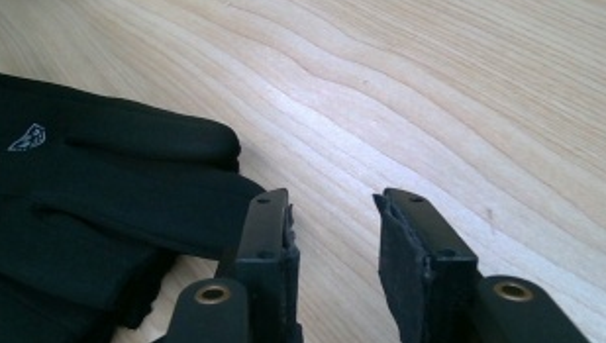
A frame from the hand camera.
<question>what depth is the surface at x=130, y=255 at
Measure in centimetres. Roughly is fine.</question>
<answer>I'd say 13 cm.</answer>
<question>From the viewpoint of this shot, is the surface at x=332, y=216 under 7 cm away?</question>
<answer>no</answer>
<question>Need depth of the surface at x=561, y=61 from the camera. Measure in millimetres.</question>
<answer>Close to 179 mm.</answer>
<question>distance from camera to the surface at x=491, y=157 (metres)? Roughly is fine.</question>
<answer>It's roughly 0.16 m from the lens.</answer>
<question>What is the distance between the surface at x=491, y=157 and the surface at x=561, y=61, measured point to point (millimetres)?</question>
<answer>roughly 57 mm</answer>
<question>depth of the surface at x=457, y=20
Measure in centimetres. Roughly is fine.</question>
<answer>The camera is 20 cm from the surface at x=457, y=20.</answer>
